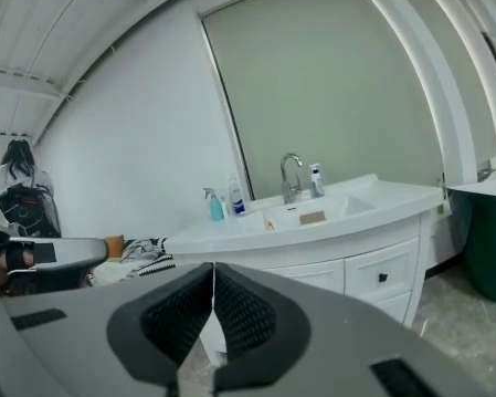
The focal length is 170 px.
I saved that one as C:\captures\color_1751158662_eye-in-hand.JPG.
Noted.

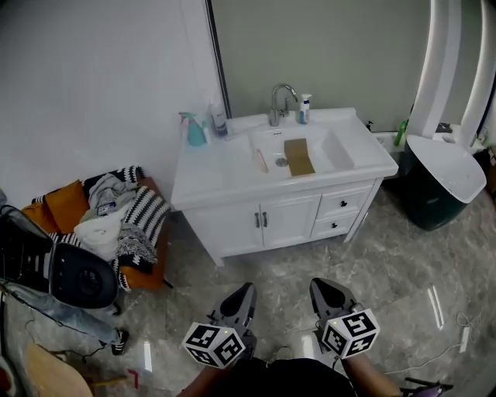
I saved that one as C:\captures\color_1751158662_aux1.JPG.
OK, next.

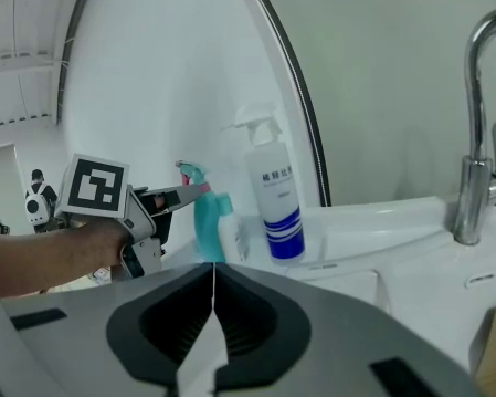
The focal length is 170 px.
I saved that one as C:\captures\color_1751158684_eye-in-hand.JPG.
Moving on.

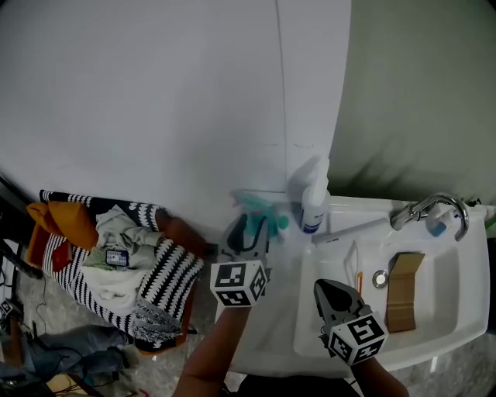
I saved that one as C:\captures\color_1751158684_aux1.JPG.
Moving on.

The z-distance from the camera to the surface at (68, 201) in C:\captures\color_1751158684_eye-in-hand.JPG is 10.1 centimetres.
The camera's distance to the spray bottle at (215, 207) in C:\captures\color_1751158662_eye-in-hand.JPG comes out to 97.0 centimetres.
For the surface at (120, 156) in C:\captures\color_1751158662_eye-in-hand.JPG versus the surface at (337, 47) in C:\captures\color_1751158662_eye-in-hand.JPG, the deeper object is the surface at (120, 156) in C:\captures\color_1751158662_eye-in-hand.JPG.
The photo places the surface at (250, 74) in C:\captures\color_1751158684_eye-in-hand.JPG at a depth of 27.4 centimetres.
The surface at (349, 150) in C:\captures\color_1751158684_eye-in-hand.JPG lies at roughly 41.0 centimetres from the camera.
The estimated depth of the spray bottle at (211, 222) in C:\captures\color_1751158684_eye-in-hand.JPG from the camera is 29.6 centimetres.
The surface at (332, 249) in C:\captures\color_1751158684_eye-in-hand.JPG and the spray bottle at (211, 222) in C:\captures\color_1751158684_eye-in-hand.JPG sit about 20.3 centimetres from each other.
